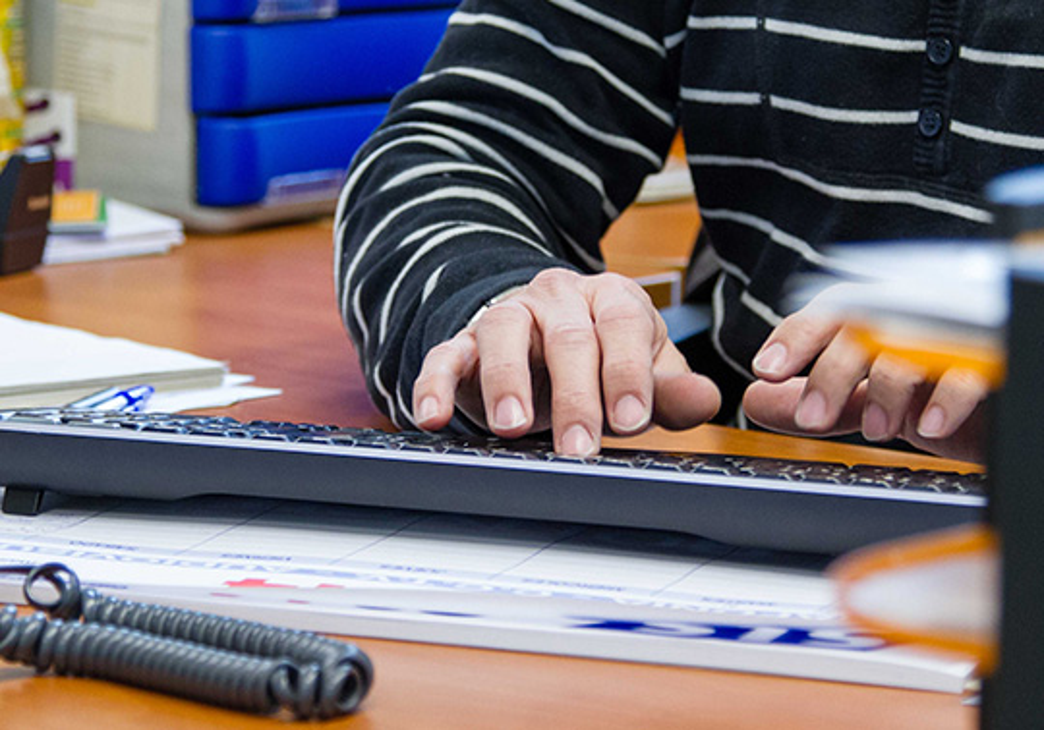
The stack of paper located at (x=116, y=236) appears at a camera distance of 1.68 meters.
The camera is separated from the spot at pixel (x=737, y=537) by 0.86 meters.
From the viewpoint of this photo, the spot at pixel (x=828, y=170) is 1.31 meters away.
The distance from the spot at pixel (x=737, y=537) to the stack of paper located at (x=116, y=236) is 0.91 meters.
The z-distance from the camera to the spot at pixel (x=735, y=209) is 1.37 meters.
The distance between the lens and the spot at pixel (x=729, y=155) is 1.37 meters.
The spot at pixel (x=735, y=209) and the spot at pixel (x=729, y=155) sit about 0.03 meters from each other.
